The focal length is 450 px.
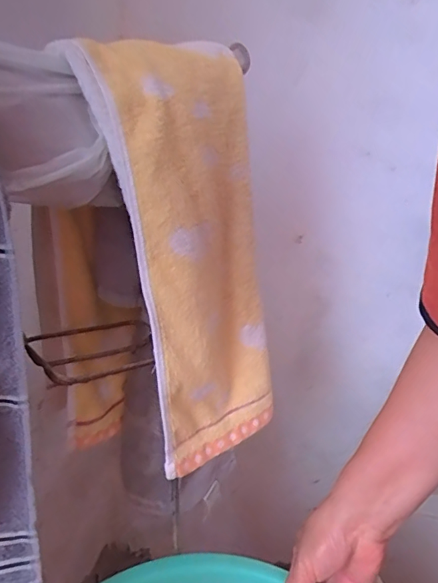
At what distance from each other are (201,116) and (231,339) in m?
0.19

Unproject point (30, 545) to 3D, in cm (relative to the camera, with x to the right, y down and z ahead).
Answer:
(-12.6, 17.0, 30.4)

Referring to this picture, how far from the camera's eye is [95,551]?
916 mm

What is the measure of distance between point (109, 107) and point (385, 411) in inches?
13.40

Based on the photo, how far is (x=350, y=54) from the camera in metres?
0.65

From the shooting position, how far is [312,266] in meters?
0.76

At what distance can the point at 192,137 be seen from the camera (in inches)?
13.39

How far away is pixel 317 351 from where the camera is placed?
2.627 feet

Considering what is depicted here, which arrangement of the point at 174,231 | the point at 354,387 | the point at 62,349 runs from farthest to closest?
the point at 354,387 → the point at 62,349 → the point at 174,231

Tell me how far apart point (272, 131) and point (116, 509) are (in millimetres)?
801

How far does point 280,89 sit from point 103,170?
1.367 ft

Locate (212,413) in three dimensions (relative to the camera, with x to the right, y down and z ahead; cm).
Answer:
(-0.6, 10.9, 40.5)

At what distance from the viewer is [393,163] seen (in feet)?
2.28

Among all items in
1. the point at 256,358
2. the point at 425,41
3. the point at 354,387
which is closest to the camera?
the point at 256,358

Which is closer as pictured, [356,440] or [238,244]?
[238,244]

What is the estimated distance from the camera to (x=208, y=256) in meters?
0.37

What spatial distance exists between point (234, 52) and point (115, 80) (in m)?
0.15

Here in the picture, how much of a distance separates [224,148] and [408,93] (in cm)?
43.2

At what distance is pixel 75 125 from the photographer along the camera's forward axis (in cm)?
29.8

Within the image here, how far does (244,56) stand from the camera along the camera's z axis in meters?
0.42

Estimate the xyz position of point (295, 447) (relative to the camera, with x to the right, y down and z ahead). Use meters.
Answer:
(0.142, 0.290, 0.843)

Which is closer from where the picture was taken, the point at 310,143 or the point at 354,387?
the point at 310,143

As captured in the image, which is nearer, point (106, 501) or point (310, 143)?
point (310, 143)
